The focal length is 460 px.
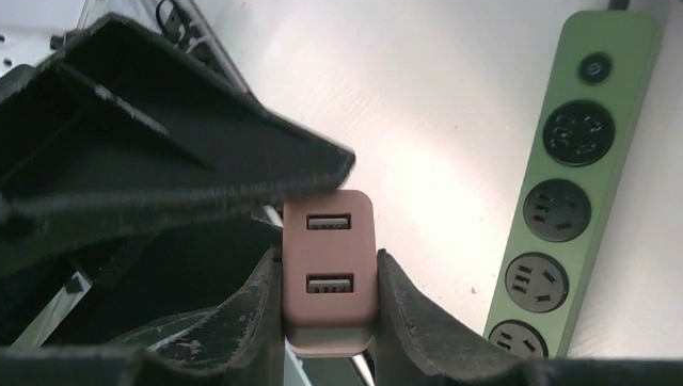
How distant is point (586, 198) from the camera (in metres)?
0.255

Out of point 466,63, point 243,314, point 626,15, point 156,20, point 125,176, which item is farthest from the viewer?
point 156,20

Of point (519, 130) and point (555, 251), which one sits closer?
point (555, 251)

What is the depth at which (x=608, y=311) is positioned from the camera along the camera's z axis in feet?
0.903

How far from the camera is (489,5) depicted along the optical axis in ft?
1.028

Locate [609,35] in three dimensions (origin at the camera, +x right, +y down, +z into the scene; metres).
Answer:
(0.142, -0.084, 0.246)

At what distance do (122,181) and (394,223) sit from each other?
0.273 meters

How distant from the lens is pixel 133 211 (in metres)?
0.110

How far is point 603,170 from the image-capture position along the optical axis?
251 millimetres

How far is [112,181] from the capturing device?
11.4 cm

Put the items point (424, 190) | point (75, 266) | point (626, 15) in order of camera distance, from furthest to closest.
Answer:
point (424, 190) → point (626, 15) → point (75, 266)

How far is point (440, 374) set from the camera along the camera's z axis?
0.175ft

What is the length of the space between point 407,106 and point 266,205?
25.4 cm

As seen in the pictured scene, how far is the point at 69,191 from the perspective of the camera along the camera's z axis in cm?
11.2

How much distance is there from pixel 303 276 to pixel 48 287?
93 mm

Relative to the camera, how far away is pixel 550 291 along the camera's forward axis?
26.8 cm

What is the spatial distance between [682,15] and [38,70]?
29.8 cm

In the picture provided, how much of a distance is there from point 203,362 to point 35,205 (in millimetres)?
62

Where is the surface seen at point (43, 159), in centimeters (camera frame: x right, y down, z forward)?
(-7.6, -0.9, 11.7)

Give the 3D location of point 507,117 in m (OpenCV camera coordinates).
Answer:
(0.111, -0.050, 0.309)

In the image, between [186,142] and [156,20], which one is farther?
[156,20]

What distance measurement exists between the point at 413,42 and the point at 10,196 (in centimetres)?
29.9

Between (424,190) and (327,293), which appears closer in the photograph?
(327,293)
